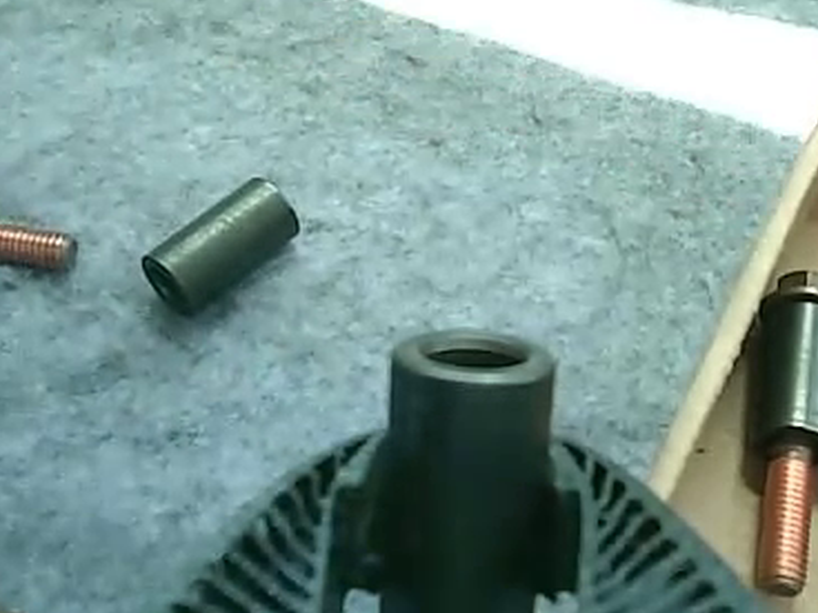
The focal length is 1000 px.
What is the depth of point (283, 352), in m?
0.232
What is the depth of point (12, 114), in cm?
27.0
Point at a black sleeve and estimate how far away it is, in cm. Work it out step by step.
Pixel: (472, 503)
Edges: (370, 497), (559, 506)
Span in the image = √((559 - 370)² + (506 - 497)²) = 189 px
Real span ≈ 2.2 cm
Depth = focal length × real span / span in the image = 1000 × 2.2 / 189 = 11.6 cm
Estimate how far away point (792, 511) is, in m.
0.205
